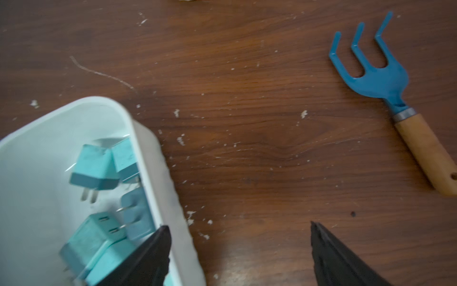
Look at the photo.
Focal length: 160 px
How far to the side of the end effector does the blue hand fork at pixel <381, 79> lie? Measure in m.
right by 0.177 m

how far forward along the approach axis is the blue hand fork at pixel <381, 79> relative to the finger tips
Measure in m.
0.142 m

